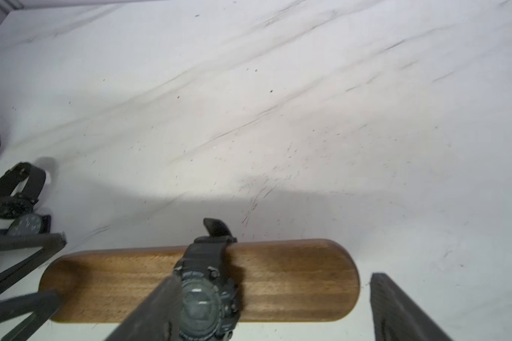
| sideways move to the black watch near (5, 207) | 343 mm left. |
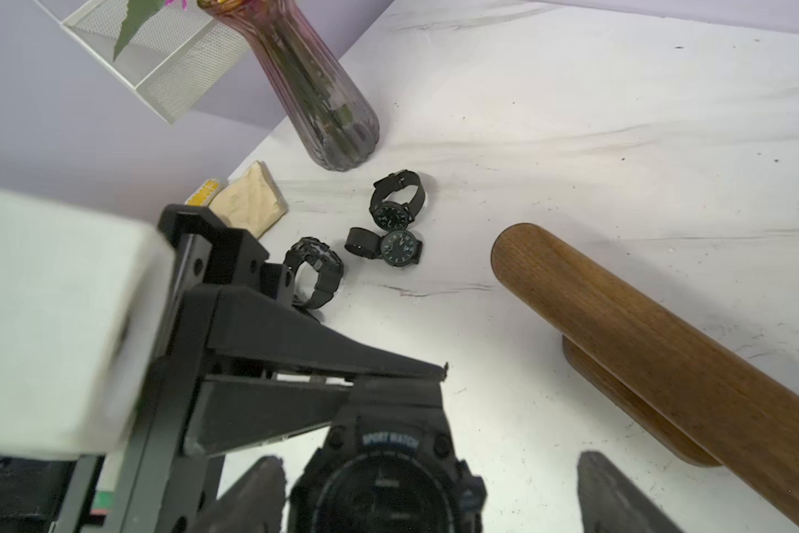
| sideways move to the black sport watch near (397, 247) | 34 mm left. |
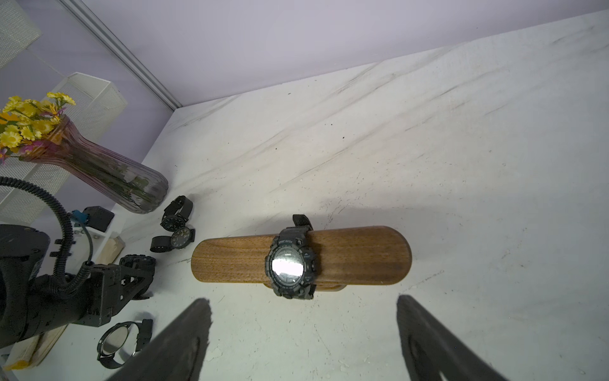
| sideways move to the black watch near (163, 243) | 264 mm left. |
